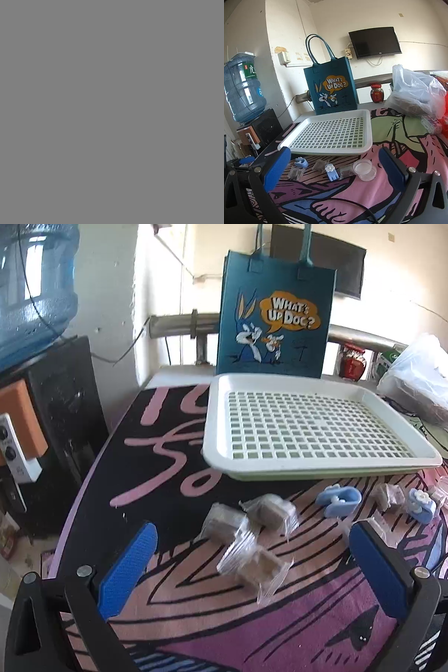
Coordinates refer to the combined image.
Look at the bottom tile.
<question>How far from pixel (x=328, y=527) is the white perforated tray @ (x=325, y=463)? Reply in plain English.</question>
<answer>Looks like 2.4 in.</answer>
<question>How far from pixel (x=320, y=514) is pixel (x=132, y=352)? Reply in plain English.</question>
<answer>Looks like 18.0 in.</answer>
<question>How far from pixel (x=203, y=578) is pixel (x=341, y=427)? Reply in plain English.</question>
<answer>Looks like 10.8 in.</answer>
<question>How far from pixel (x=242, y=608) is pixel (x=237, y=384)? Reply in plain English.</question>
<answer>Looks like 13.6 in.</answer>
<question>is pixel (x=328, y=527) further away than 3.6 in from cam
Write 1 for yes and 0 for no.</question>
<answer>1</answer>
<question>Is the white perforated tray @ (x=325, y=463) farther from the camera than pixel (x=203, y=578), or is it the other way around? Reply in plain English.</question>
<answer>It's the white perforated tray @ (x=325, y=463).</answer>
